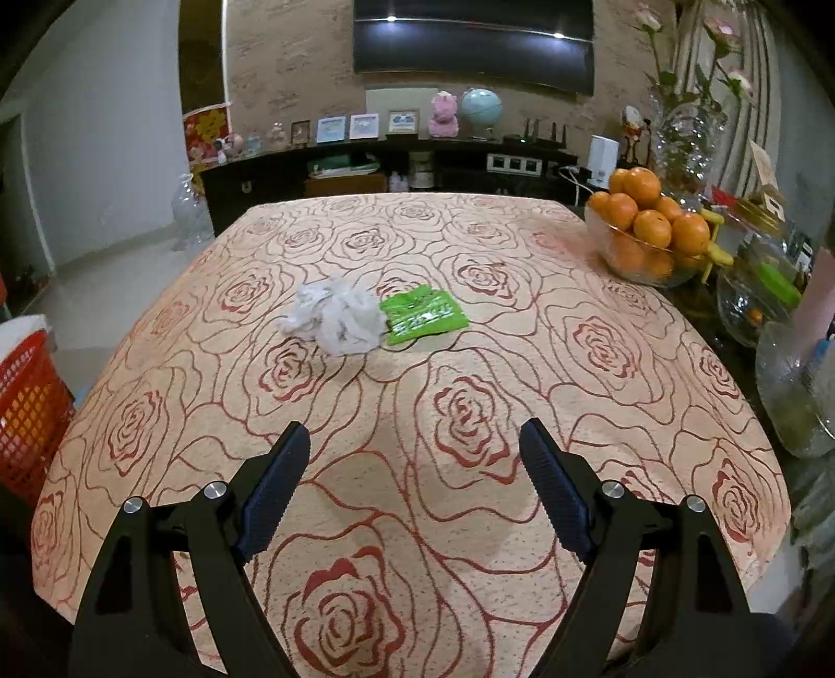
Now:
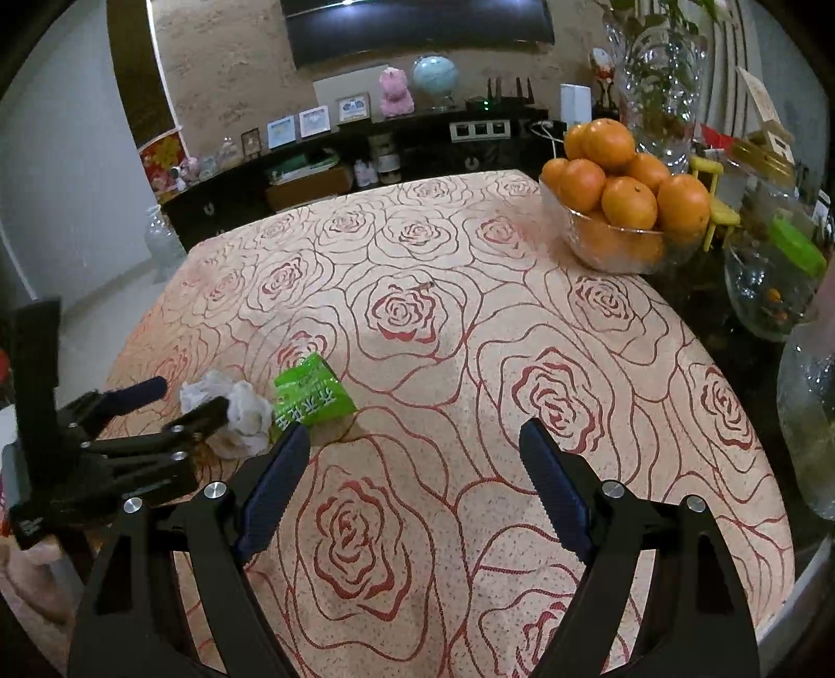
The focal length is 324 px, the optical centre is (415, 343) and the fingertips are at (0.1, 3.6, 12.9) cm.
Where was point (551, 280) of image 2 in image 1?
[589, 278]
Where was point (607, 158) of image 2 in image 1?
[640, 195]
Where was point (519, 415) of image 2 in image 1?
[581, 349]
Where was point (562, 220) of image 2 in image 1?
[598, 238]
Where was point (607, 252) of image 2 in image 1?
[632, 263]
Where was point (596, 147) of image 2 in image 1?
[634, 186]
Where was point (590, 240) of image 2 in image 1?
[620, 253]
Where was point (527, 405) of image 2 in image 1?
[584, 344]
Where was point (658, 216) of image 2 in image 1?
[672, 239]
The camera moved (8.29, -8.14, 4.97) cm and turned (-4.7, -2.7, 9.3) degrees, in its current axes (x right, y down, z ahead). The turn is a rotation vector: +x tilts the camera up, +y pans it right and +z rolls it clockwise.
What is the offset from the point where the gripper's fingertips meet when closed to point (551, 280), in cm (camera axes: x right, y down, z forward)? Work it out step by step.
Match in image 1: (589, 278)
Lens distortion: too large to triangulate
Depth ~ 27.1 cm
Right of the camera ~ 12.4 cm
Down from the camera ~ -5.7 cm
Offset = (right, down, depth) - fingertips = (12.4, -5.7, 27.1) - (0.1, 3.6, 12.9) = (12.3, -9.3, 14.2) cm
Is that point where the fingertips would close? no
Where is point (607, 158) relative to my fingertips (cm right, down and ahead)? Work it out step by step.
Match in image 1: (640, 195)
Lens distortion: too large to triangulate
Depth ~ 19.9 cm
Right of the camera ~ 15.9 cm
Down from the camera ~ -15.3 cm
Offset = (right, down, depth) - fingertips = (15.9, -15.3, 19.9) - (0.1, 3.6, 12.9) = (15.8, -18.9, 7.0) cm
Is that point where the fingertips would close? no
